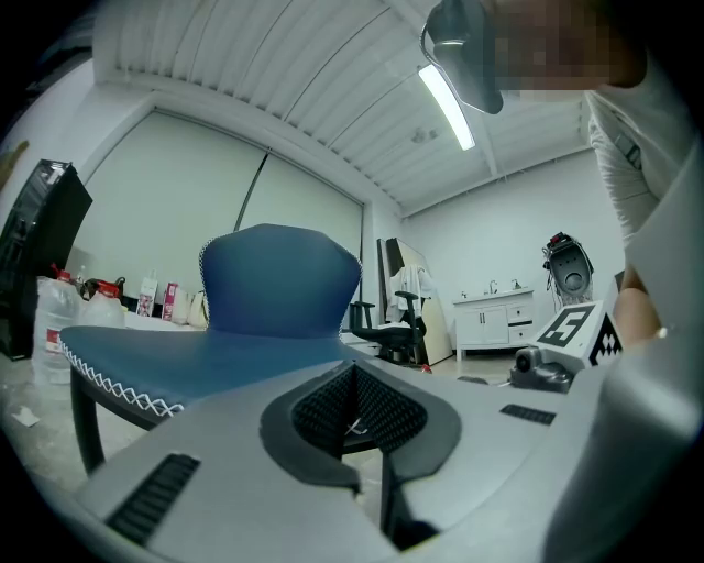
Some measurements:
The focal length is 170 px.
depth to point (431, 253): 2.90 m
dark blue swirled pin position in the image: Not in view
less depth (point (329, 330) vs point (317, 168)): Point (329, 330)
